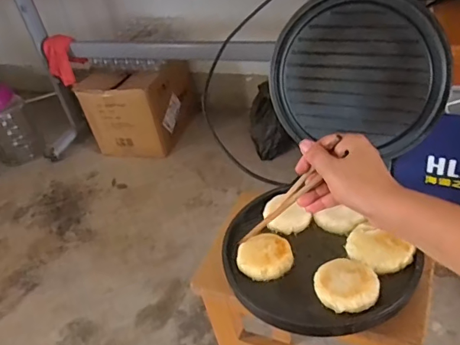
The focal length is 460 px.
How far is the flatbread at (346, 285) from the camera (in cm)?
54.0
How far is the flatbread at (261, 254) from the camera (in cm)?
59.7
